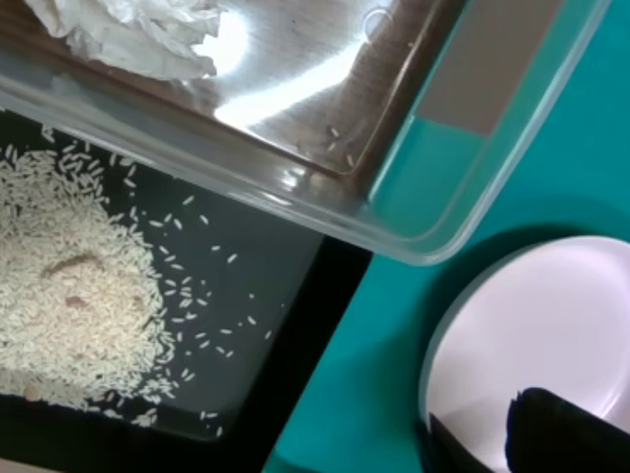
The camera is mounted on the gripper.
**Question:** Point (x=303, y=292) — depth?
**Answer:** Point (x=303, y=292) sits about 12.7 inches away.

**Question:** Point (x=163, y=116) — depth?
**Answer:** Point (x=163, y=116) sits about 10.5 inches away.

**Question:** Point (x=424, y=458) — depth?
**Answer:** Point (x=424, y=458) sits about 13.0 inches away.

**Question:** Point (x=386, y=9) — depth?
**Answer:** Point (x=386, y=9) sits about 11.3 inches away.

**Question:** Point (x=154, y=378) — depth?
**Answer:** Point (x=154, y=378) sits about 12.4 inches away.

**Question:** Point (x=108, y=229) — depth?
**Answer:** Point (x=108, y=229) sits about 11.0 inches away.

